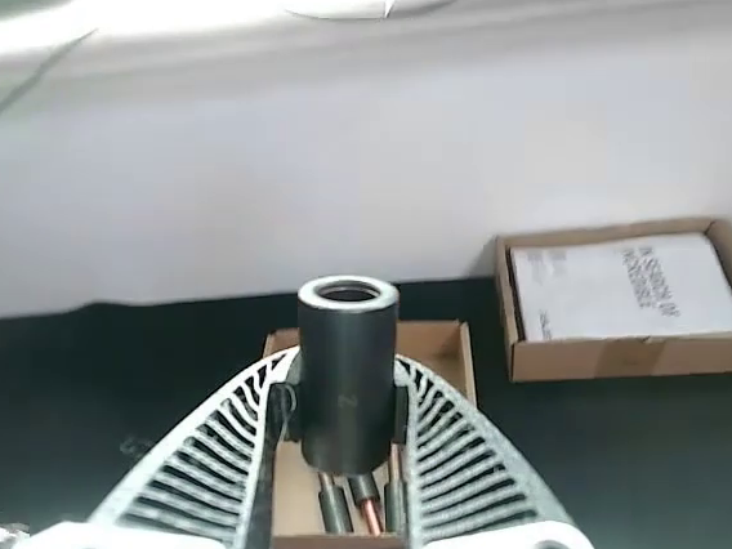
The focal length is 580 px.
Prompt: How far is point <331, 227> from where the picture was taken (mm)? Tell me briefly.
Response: From where the picture was taken, point <331, 227> is about 471 mm away.

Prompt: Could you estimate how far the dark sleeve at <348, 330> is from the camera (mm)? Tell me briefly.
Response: From where the picture was taken, the dark sleeve at <348, 330> is about 111 mm away.

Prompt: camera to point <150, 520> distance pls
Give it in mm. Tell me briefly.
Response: In this image, the depth of point <150, 520> is roughly 83 mm.

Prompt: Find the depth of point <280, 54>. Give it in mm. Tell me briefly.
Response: The distance from the camera to point <280, 54> is 363 mm.

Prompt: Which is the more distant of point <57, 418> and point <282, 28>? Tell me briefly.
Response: Of the two, point <57, 418> and point <282, 28>, the farther is point <57, 418>.

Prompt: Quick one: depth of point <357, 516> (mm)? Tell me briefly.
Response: The range from the camera to point <357, 516> is 387 mm.

